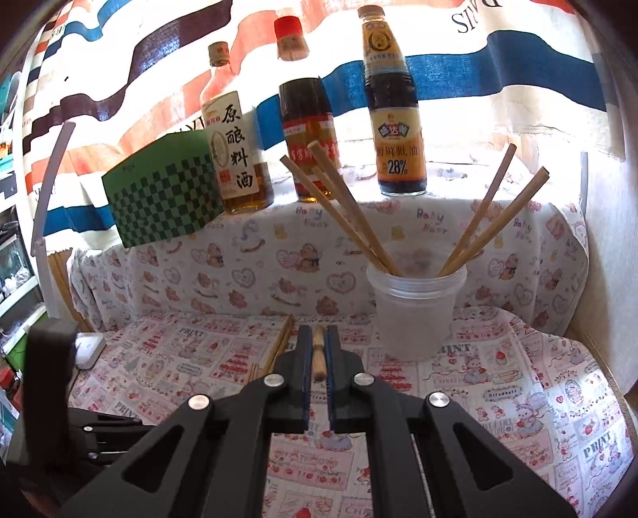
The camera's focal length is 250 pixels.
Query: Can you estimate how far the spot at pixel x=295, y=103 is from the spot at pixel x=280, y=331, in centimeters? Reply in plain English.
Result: The distance separating the spot at pixel x=280, y=331 and the spot at pixel x=295, y=103 is roughly 28.3 cm.
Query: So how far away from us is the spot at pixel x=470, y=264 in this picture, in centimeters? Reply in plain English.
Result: The z-distance from the camera to the spot at pixel x=470, y=264 is 25.2 cm.
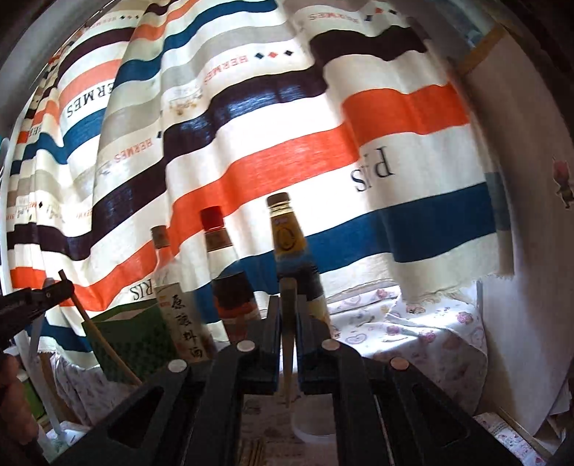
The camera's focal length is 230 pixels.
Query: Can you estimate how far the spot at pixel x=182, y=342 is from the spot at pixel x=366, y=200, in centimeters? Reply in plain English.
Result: The distance separating the spot at pixel x=366, y=200 and the spot at pixel x=182, y=342 is roughly 36.8 cm.
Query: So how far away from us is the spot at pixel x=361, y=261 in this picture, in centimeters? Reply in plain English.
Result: The z-distance from the camera to the spot at pixel x=361, y=261 is 33.4 cm.
